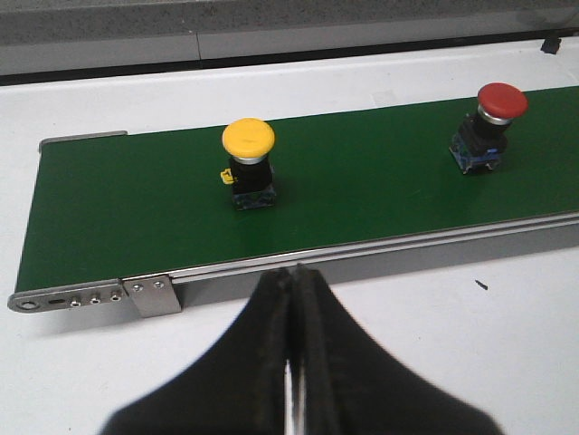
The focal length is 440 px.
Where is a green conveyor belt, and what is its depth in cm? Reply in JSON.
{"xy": [128, 206], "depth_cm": 37.3}
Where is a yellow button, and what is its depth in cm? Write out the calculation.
Location: (248, 138)
Edge pixels: (222, 138), (274, 138)
Span in the image = 274 − 222 = 52 px
True span ≈ 3.8 cm
Distance = focal length × true span / span in the image = 440 × 3.8 / 52 = 32.2 cm
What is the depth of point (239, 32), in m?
0.555
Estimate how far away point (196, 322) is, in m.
0.390
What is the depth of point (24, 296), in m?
0.321
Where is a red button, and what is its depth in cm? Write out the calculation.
Location: (501, 100)
Edge pixels: (479, 100), (526, 100)
Span in the image = 526 − 479 = 47 px
True span ≈ 3.7 cm
Distance = focal length × true span / span in the image = 440 × 3.7 / 47 = 34.6 cm
